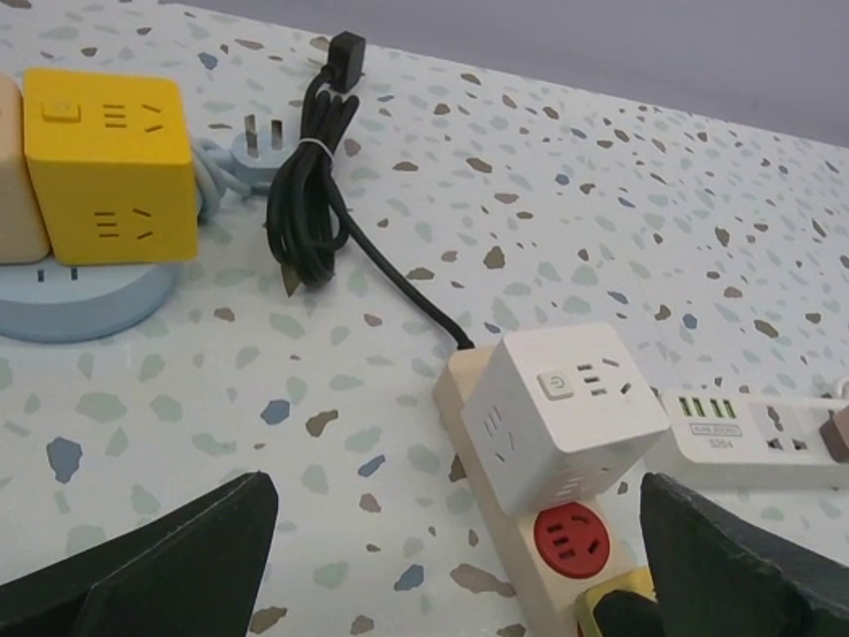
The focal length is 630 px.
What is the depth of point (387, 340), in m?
0.354
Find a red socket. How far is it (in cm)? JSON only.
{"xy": [570, 540], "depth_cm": 28.1}
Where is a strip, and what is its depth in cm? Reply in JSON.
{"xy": [477, 476], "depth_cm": 30.9}
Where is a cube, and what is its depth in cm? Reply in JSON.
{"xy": [565, 414], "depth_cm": 24.4}
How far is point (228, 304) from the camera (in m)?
0.335
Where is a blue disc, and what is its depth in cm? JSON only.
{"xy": [60, 290], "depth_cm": 27.6}
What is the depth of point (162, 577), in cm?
9.6
